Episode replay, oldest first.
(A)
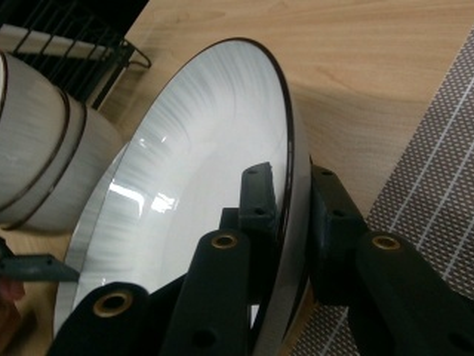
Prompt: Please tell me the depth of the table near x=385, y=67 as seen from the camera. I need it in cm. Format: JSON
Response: {"value_cm": 17.4}

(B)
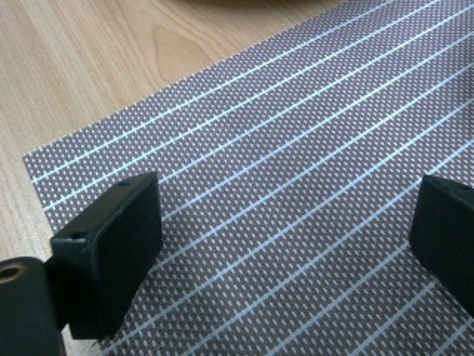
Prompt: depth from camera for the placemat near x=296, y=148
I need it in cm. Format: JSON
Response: {"value_cm": 11.6}

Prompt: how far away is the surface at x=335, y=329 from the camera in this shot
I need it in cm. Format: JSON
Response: {"value_cm": 8.7}

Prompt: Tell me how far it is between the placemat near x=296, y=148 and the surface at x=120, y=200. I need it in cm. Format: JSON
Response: {"value_cm": 6.6}

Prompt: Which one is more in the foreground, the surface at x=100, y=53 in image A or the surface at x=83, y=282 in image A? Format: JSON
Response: {"value": "surface at x=83, y=282 in image A"}

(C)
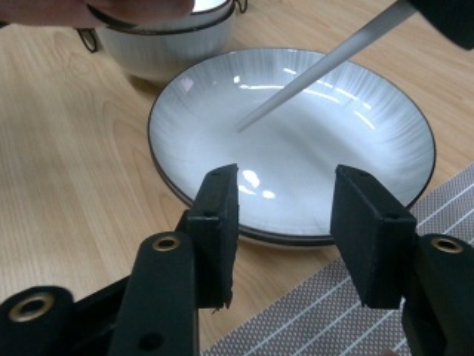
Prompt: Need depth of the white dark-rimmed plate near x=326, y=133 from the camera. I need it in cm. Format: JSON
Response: {"value_cm": 23.6}

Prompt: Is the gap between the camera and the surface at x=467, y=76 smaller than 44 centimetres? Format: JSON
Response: {"value": true}

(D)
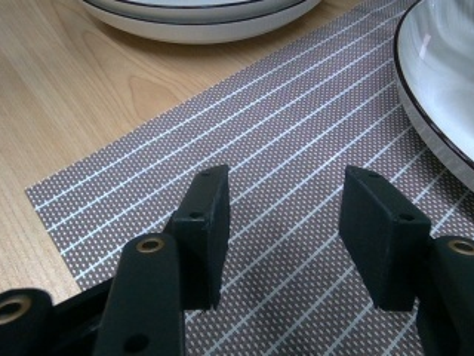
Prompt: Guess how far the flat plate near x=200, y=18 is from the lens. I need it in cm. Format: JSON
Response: {"value_cm": 15.6}

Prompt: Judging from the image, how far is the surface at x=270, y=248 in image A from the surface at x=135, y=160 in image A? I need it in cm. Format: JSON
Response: {"value_cm": 16.6}

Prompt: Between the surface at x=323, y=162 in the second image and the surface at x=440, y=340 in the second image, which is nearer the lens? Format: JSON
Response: {"value": "surface at x=440, y=340 in the second image"}

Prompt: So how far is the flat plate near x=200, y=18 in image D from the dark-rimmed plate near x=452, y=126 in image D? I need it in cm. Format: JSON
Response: {"value_cm": 12.9}

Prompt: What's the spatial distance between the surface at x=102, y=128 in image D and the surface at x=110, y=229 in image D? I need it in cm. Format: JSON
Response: {"value_cm": 5.7}

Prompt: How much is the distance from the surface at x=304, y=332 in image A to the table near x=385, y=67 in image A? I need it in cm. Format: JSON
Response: {"value_cm": 14.4}

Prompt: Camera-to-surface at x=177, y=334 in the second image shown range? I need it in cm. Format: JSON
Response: {"value_cm": 9.0}

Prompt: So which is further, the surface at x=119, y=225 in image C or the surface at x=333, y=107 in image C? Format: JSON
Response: {"value": "surface at x=333, y=107 in image C"}

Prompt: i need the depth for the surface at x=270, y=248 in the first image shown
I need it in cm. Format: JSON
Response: {"value_cm": 7.6}

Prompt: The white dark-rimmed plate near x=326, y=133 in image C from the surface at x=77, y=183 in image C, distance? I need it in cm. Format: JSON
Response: {"value_cm": 17.7}

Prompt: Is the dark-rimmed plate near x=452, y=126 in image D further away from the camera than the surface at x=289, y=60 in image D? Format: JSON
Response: {"value": false}

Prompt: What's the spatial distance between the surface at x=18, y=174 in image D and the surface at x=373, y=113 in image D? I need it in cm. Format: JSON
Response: {"value_cm": 17.1}

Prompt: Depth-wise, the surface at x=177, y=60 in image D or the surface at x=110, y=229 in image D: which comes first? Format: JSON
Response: {"value": "surface at x=110, y=229 in image D"}

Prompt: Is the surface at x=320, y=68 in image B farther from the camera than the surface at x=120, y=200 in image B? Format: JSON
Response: {"value": true}

